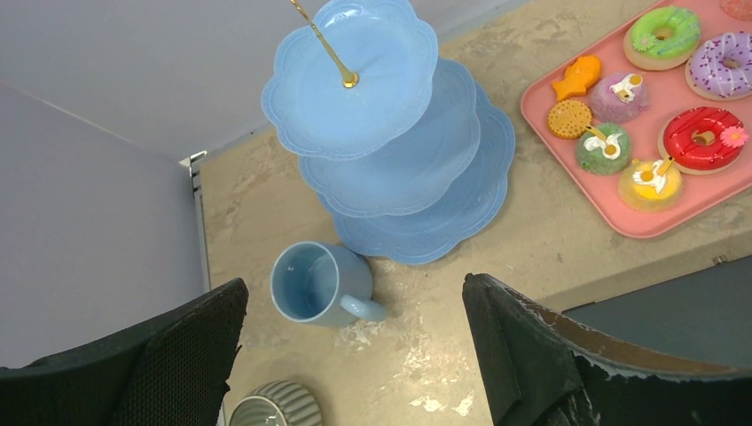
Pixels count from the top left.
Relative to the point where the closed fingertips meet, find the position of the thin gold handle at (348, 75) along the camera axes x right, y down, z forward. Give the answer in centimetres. (-1.9, -14.2, 16.8)
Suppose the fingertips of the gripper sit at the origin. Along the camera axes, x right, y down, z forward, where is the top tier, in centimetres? (-3.0, -10.3, 16.8)
